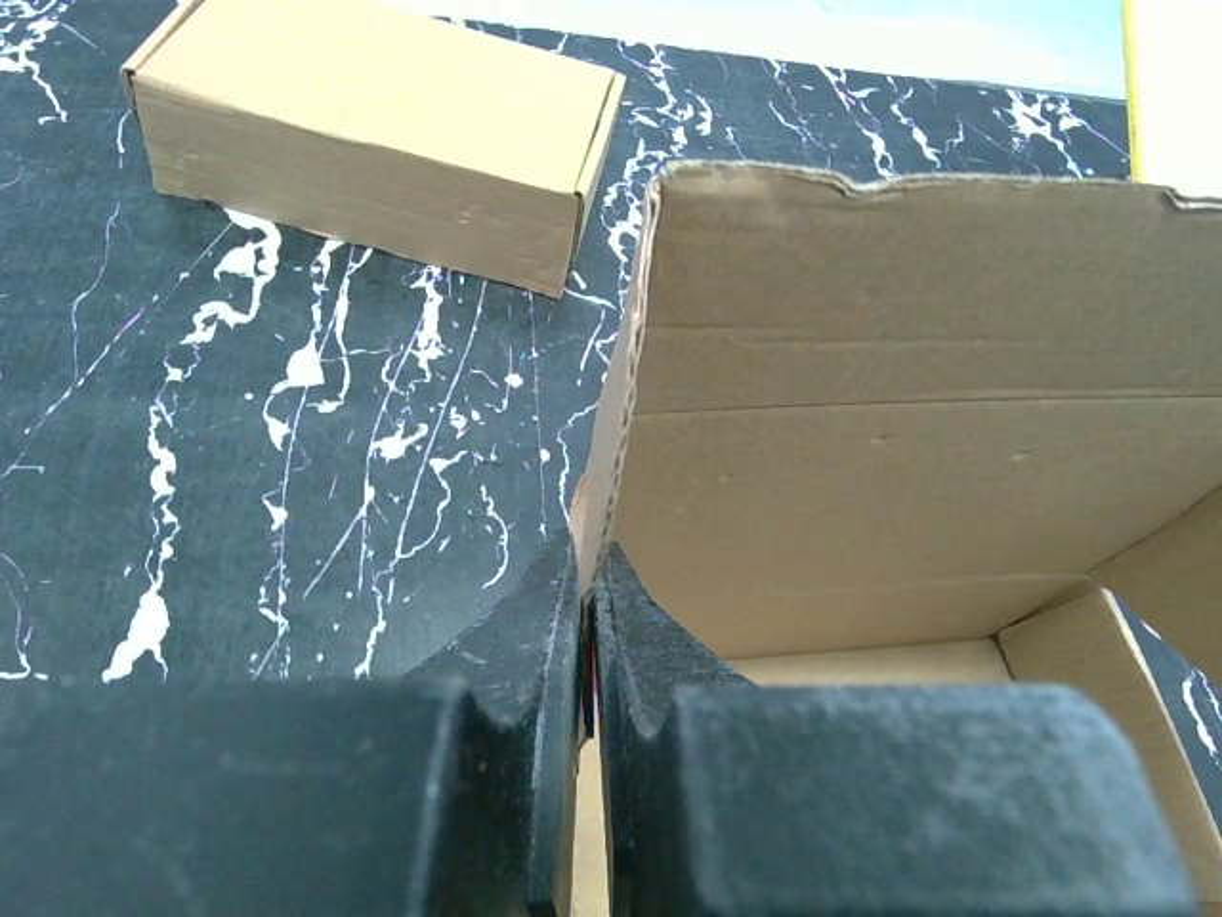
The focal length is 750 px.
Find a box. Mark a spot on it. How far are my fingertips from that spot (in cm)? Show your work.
Where the fingertips would meet: pixel (587, 559), depth ≈ 14.9 cm
Box: pixel (379, 125), depth ≈ 28.9 cm
Ahead = object depth − fingertip depth = 28.9 − 14.9 = 14.0 cm
Right of the fingertips ≈ -8.3 cm
Down from the fingertips ≈ -15.0 cm
Distance = √(ahead² + right² + down²) = √(14.0² + (-8.3)² + (-15.0)²) = 22.1 cm
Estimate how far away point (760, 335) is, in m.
0.122
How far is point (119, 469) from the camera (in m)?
0.252
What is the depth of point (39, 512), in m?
0.239
